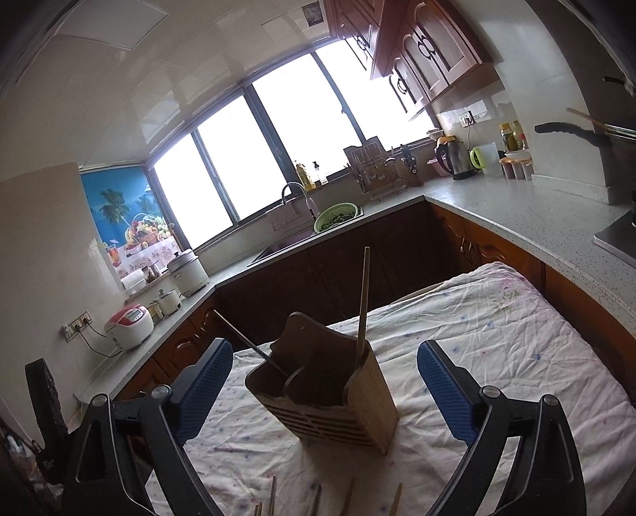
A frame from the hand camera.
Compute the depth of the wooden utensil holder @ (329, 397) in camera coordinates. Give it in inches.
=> The depth is 9.4 inches.
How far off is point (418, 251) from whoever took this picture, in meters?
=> The depth is 1.295 meters.
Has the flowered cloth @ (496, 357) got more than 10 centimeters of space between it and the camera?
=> Yes
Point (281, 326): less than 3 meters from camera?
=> Yes
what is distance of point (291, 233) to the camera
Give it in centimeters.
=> 192.7 centimeters.
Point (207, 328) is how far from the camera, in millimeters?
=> 1376 millimeters, roughly.
